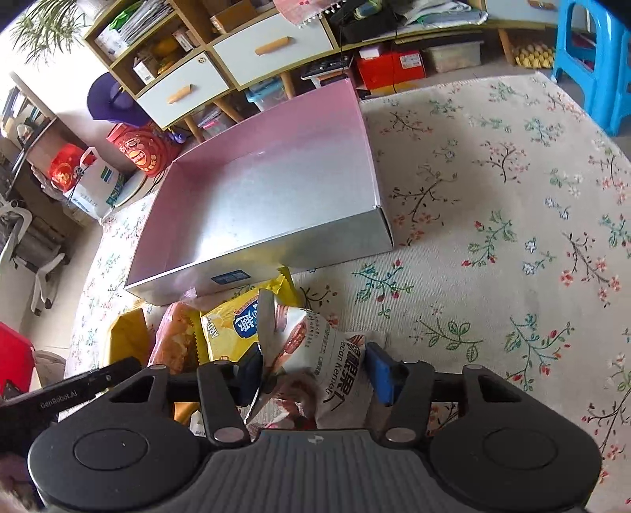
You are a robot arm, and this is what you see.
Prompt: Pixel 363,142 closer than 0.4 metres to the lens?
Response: Yes

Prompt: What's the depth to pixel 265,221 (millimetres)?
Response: It's 264 millimetres away.

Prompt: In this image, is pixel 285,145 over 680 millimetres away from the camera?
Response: No

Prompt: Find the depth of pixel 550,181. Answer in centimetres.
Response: Pixel 550,181 sits about 17.0 centimetres away.

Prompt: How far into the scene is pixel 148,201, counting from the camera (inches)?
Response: Pixel 148,201 sits about 16.2 inches away.

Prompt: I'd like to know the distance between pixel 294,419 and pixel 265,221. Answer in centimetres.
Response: 18.9 centimetres

